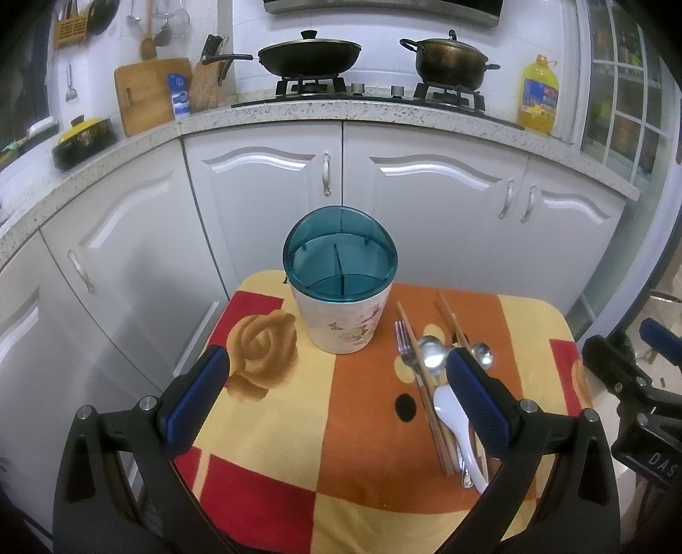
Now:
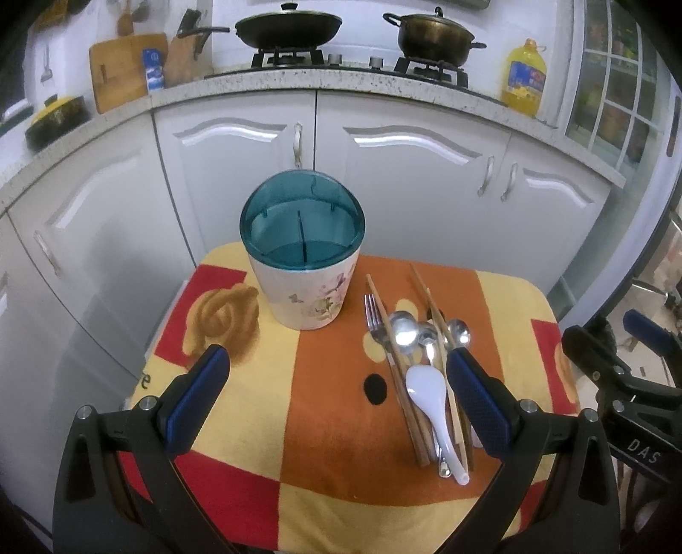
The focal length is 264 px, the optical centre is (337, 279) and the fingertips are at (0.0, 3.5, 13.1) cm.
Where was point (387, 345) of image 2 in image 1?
[416, 367]
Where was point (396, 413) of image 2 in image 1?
[424, 429]
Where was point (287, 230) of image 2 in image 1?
[326, 263]
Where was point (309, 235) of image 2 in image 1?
[346, 268]
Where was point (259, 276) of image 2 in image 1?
[301, 306]
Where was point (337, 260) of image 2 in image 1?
[374, 292]
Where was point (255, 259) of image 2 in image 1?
[298, 291]
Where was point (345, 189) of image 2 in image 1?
[378, 224]
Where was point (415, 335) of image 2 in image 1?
[442, 358]
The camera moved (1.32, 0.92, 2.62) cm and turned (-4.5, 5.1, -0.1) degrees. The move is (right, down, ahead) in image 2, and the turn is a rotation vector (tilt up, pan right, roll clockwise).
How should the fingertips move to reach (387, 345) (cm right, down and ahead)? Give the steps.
In image 1: (416, 367)
Lens distortion: small
Without the rotation = (416, 367) rotated by (4.5, -5.1, 0.1) degrees = (389, 343)
Disparity in x = 389 - 387 = 2 px, too small to triangulate
Depth by eye: about 28.9 cm
Right of the camera: about 5.7 cm
Down from the camera: about 7.5 cm
Offset = (right, down, depth) - fingertips = (5.7, 7.5, 28.9) - (0.0, 3.5, 13.1) = (5.7, 4.0, 15.8) cm
Between the fingers? no
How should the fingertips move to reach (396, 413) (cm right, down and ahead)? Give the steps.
In image 1: (424, 429)
Lens distortion: too large to triangulate
Depth by eye: about 23.8 cm
Right of the camera: about 6.0 cm
Down from the camera: about 13.7 cm
Offset = (right, down, depth) - fingertips = (6.0, 13.7, 23.8) - (0.0, 3.5, 13.1) = (6.0, 10.2, 10.7) cm
Between the fingers? no
